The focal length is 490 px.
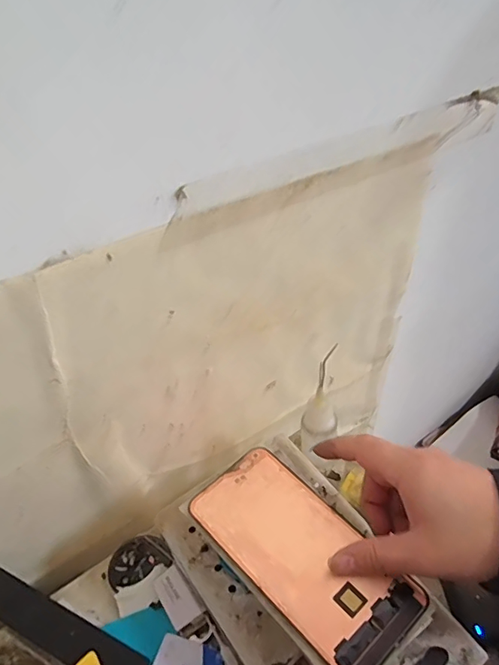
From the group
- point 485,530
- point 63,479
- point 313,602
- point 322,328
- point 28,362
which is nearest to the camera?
point 485,530

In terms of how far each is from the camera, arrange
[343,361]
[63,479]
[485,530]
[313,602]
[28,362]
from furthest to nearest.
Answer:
[343,361] → [63,479] → [28,362] → [313,602] → [485,530]

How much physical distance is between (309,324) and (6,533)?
0.359m

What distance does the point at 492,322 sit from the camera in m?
1.051

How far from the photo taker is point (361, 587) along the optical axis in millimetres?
290

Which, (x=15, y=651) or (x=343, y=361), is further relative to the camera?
(x=343, y=361)

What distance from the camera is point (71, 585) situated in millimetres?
440

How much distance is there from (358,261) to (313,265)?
6.0 centimetres

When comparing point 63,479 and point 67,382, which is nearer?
point 67,382

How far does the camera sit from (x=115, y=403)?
1.450 ft

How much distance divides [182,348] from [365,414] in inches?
16.04

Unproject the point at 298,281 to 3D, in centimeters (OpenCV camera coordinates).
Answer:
(4.9, -4.9, 49.1)

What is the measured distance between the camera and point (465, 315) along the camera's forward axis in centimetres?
107.3

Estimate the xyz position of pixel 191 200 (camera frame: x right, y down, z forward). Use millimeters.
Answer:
(-42, -96, 385)

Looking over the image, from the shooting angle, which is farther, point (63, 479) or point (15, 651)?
point (63, 479)

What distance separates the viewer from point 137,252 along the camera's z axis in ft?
1.234

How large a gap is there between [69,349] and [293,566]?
0.229 meters

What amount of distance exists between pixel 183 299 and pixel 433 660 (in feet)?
1.078

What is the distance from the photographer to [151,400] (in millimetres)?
467

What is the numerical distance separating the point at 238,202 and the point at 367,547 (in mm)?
275

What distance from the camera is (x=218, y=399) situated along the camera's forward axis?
1.716ft

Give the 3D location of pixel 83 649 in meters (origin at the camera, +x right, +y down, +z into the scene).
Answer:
(-0.137, 0.260, 0.382)

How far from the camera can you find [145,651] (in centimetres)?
37.7
